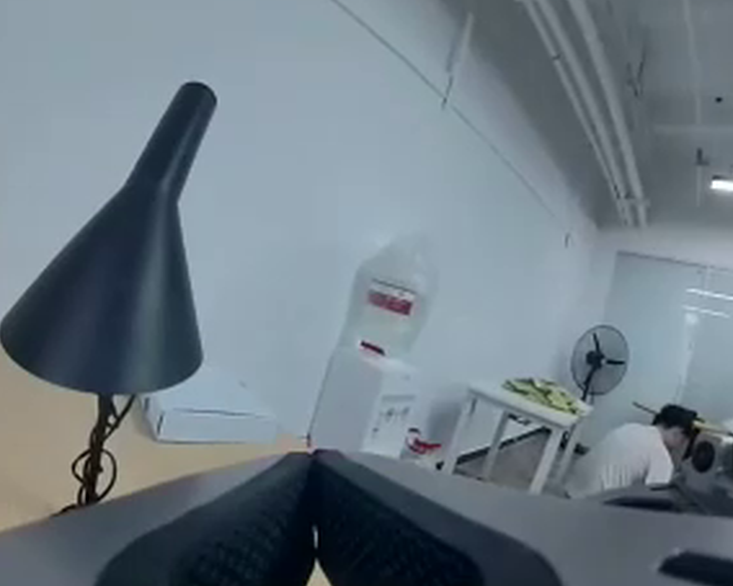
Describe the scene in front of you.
The view is tilted and shows a room with pale walls and pipes along the ceiling. A dark cone-shaped lamp stands close by on the left, with a water dispenser near the middle. Farther back are a small white table, a standing fan and a person in a white top.
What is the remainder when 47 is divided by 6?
The remainder is 5, because 6 times 7 is 42.
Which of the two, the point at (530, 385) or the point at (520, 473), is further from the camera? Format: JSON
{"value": "point at (520, 473)"}
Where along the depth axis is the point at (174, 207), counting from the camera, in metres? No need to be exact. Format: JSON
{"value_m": 0.3}
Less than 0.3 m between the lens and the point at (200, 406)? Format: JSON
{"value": false}
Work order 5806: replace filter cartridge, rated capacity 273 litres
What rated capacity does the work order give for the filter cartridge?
273 litres
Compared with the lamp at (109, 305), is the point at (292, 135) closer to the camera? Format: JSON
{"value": false}
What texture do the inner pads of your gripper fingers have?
A fine, dark grid-like texture
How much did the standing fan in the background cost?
I can't tell what the fan cost from a photo.
